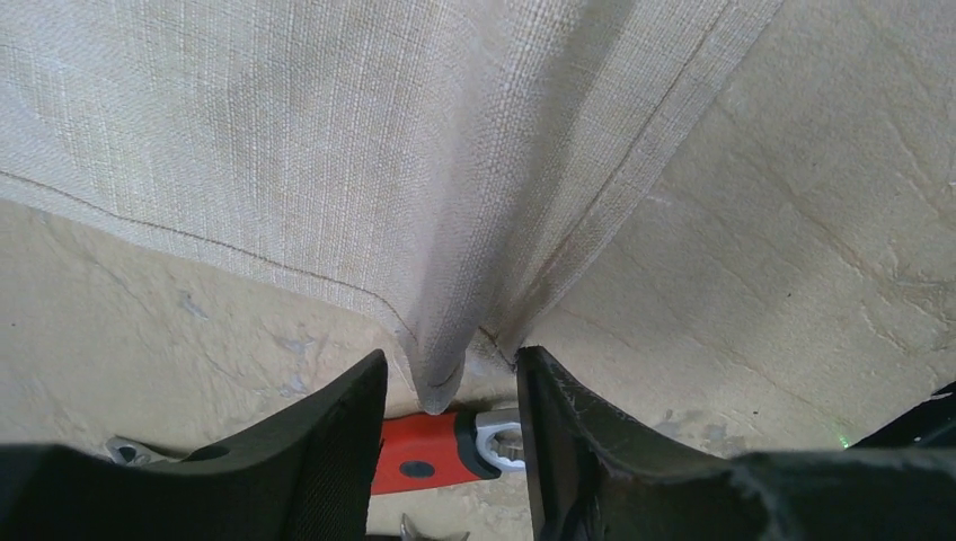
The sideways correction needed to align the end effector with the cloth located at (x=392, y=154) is 1.6 cm left.
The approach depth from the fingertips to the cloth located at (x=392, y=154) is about 2.6 cm.
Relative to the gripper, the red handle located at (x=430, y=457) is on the left.
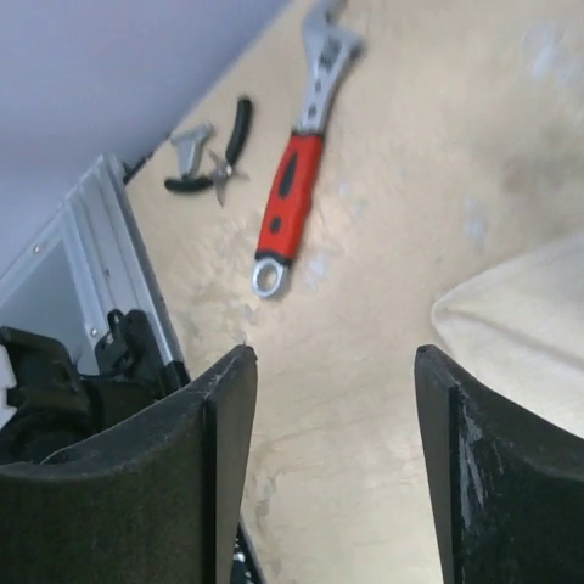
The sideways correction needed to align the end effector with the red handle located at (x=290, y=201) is 3.7 cm left.
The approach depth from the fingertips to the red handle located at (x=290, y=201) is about 23.1 cm.
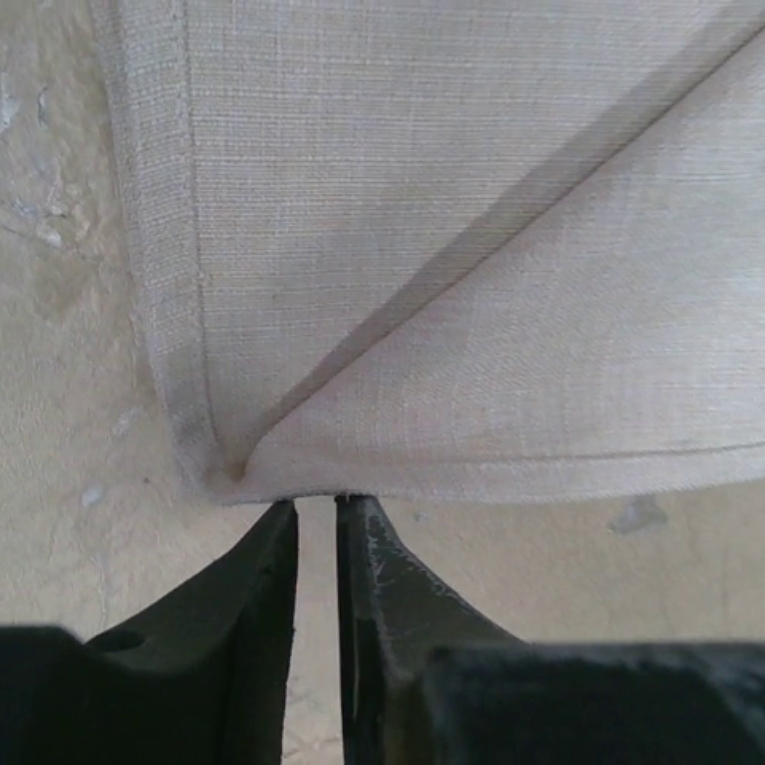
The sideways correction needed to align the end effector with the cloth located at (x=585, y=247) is 5.5 cm right.
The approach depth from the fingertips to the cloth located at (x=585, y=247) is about 3.8 cm.
